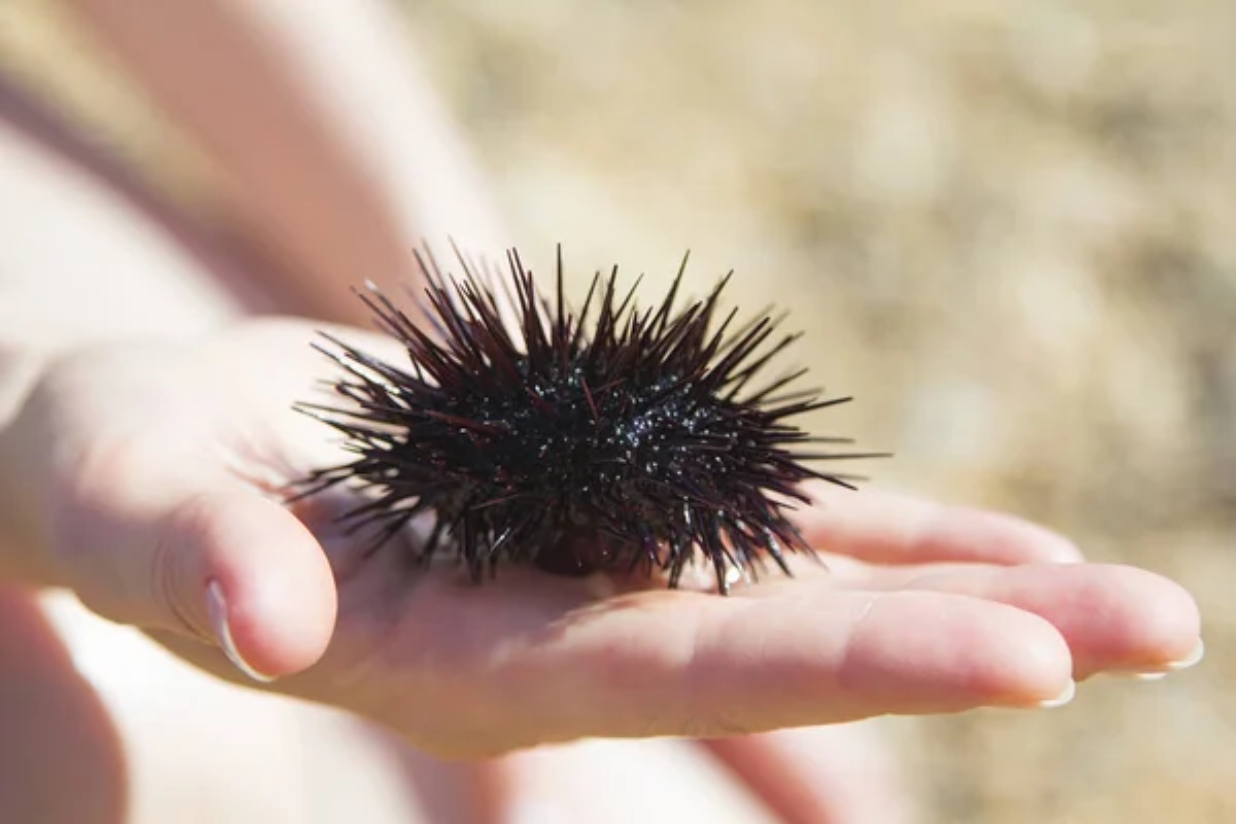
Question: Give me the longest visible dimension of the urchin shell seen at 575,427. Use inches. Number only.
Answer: 3.2

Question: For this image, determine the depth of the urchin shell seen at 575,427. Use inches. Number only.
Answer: 11.8

